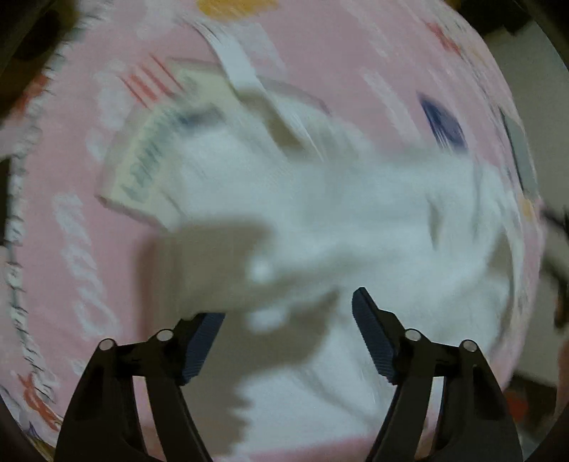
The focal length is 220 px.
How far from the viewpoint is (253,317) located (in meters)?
0.160

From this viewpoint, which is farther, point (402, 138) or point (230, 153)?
point (402, 138)

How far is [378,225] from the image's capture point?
17.9 centimetres

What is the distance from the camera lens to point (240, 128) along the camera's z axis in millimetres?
162

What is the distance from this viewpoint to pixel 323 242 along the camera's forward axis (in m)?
0.171

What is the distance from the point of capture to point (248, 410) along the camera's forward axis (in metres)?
0.153

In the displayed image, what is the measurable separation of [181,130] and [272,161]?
3.39 inches

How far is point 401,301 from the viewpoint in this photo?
17.4 cm

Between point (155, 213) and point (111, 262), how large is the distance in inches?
2.42

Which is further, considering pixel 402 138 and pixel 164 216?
pixel 402 138

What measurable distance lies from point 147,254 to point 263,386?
5.91 inches

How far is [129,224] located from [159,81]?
145 millimetres

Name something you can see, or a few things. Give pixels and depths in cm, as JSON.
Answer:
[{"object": "white garment", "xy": [356, 227], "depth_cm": 17.6}]

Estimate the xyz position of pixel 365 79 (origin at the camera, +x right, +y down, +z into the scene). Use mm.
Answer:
(95, -187, 204)

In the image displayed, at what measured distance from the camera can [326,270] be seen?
0.170m

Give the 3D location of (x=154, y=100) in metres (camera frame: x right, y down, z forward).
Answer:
(-0.125, -0.128, 0.152)

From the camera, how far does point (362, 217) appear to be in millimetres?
177
